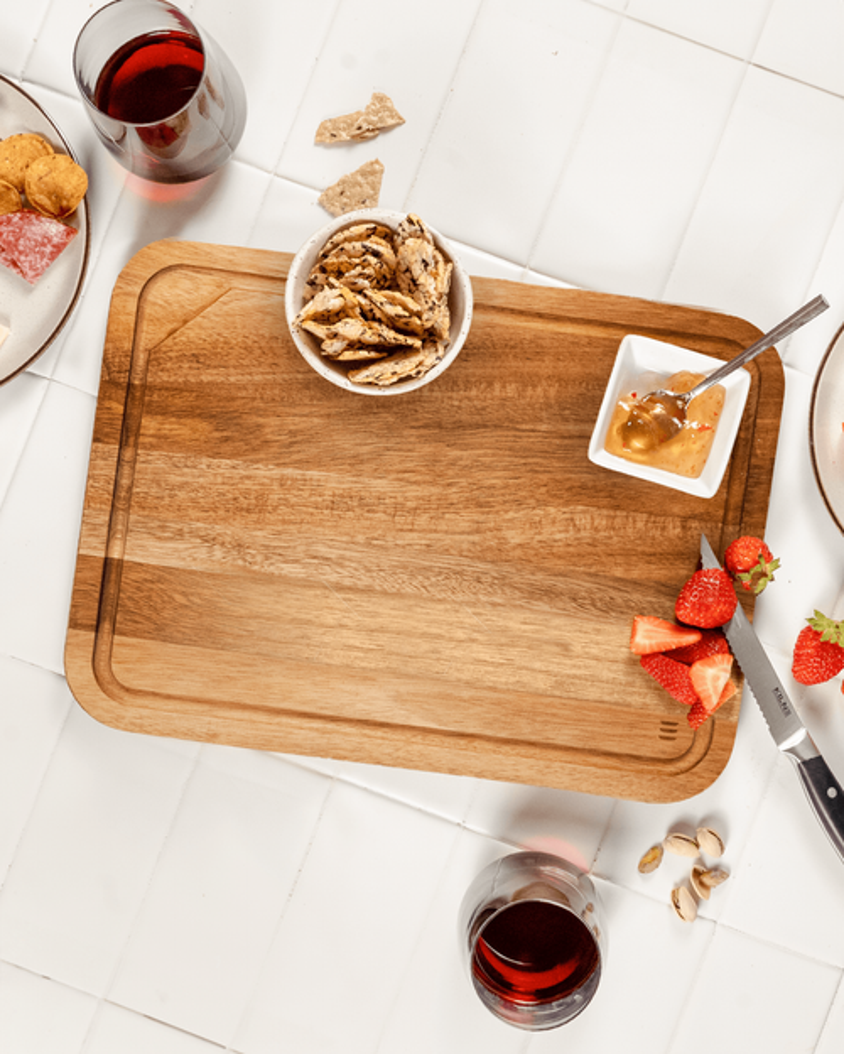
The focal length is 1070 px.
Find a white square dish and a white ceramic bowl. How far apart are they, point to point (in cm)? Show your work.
White square dish: pixel (664, 367), depth ≈ 62.5 cm
White ceramic bowl: pixel (341, 369), depth ≈ 60.3 cm
Gap in the image plane ≈ 18.6 cm
Depth gap = 62.5 - 60.3 = 2.2 cm
Total distance = √(gap in the image plane² + depth gap²) = √(18.6² + 2.2²) = 18.7 cm
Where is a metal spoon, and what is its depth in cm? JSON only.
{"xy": [674, 404], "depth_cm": 62.4}
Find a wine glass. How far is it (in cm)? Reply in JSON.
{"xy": [532, 939], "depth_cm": 67.1}
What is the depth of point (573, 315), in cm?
64.1
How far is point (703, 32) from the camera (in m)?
0.701
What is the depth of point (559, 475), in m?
0.646
